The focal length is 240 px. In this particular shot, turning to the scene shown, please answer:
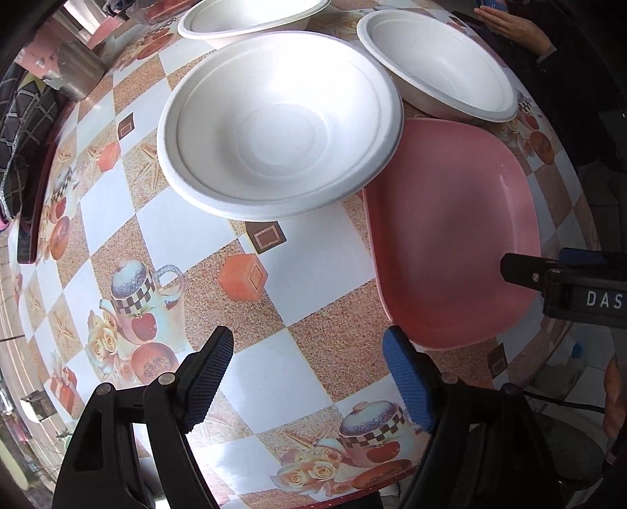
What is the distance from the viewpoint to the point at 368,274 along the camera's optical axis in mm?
119

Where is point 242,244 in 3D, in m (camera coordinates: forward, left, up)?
(0.116, 0.032, 0.011)

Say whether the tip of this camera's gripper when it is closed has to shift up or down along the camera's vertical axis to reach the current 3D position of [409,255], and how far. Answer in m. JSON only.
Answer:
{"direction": "up", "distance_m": 0.041}

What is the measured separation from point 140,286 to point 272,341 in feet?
0.276

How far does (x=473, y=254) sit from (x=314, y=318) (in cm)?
10.3

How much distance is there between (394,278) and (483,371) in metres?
0.097

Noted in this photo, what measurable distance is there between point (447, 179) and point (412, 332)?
3.67 inches

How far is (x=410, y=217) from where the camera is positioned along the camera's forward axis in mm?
122

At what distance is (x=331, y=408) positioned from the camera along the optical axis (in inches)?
4.64

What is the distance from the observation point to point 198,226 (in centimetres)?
11.4

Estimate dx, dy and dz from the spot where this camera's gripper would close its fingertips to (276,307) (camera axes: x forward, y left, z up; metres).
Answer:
(-0.014, 0.015, 0.015)

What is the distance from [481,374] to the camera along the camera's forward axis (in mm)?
118

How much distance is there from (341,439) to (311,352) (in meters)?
0.063

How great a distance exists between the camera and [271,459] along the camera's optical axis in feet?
0.381

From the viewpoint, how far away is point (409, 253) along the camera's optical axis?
0.121 m

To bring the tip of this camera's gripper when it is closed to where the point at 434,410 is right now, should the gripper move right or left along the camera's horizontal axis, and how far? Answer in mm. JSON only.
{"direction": "right", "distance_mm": 40}

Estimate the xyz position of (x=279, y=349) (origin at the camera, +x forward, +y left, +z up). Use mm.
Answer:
(116, 14, -42)

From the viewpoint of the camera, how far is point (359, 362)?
0.390 ft

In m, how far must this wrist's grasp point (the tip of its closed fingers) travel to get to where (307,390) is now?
0.034

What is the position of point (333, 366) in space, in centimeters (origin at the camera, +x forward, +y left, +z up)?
(11.8, -1.3, -5.2)

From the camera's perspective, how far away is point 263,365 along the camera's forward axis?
0.380 feet

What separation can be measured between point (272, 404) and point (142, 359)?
86 millimetres
